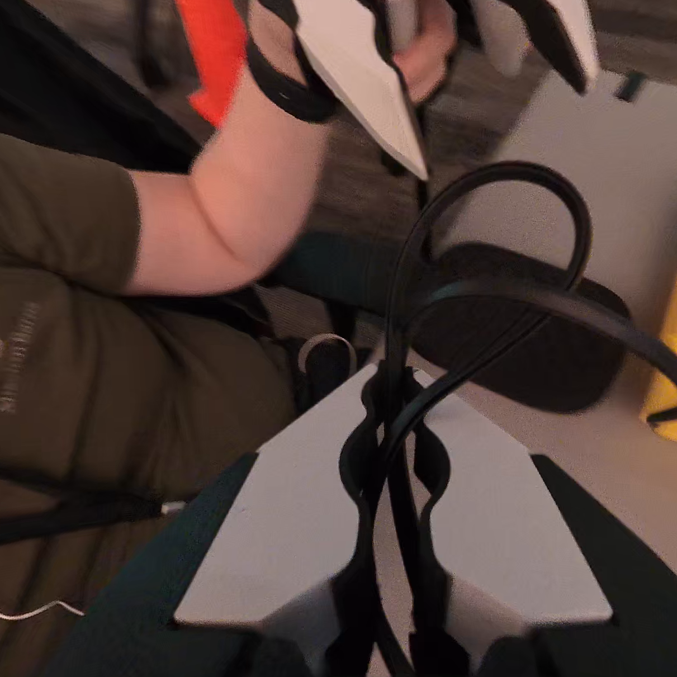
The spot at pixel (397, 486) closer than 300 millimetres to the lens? yes
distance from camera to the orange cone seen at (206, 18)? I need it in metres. approx. 1.606 metres
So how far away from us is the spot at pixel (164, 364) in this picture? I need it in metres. approx. 0.393 metres
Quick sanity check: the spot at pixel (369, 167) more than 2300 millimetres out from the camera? no
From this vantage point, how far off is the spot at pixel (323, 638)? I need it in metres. approx. 0.067 metres
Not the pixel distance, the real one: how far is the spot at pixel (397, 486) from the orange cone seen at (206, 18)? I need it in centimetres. approx. 183.2 centimetres
